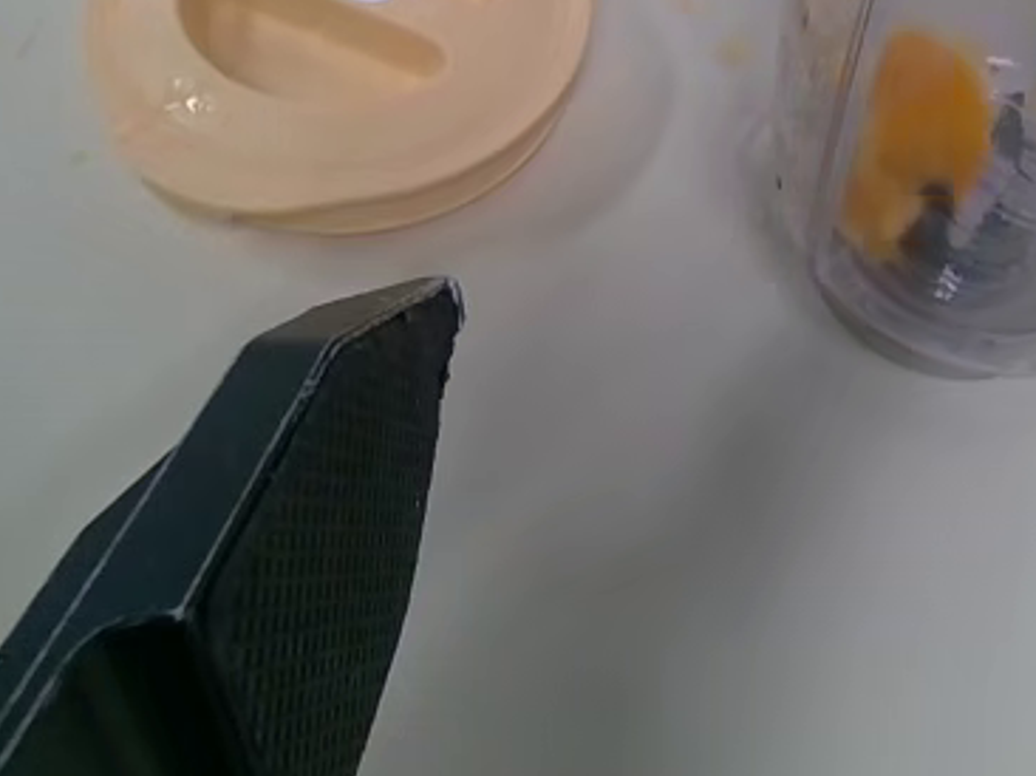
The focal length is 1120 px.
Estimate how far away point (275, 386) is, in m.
0.071
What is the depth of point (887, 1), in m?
0.193
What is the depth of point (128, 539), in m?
0.061
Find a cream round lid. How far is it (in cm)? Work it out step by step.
Pixel: (338, 29)
Edge pixels: (92, 61), (591, 15)
Size in the image = √((591 - 92)² + (61 - 15)²) = 501 px
True size ≈ 12.6 cm
Distance = focal length · true size / size in the image = 1120 · 12.6 / 501 = 28.2 cm
